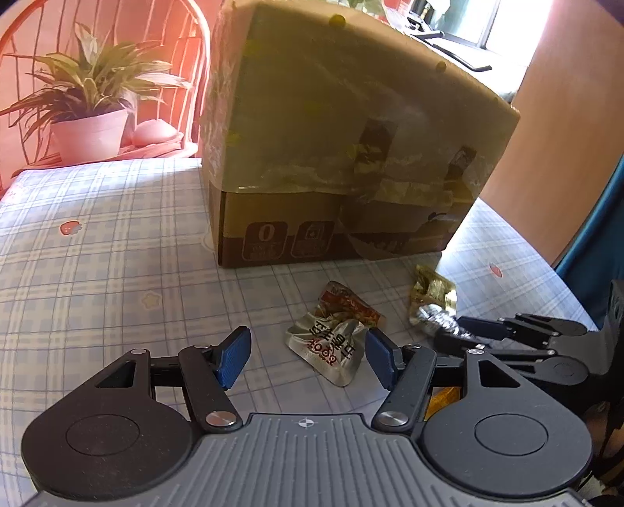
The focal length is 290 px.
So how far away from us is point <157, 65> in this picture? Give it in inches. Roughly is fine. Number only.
14

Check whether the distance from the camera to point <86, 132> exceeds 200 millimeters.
yep

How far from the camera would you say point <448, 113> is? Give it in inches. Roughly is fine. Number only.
8

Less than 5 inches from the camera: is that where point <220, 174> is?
nope

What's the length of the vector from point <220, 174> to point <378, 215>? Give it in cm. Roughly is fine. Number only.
14

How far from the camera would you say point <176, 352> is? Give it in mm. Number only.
189

